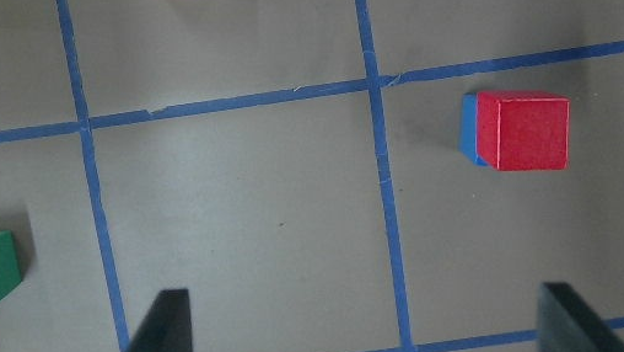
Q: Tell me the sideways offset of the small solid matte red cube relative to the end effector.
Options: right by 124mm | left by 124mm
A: right by 124mm
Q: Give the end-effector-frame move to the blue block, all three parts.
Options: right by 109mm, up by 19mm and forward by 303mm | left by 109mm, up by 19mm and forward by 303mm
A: right by 109mm, up by 19mm and forward by 303mm
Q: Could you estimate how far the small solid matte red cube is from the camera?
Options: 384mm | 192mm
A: 384mm
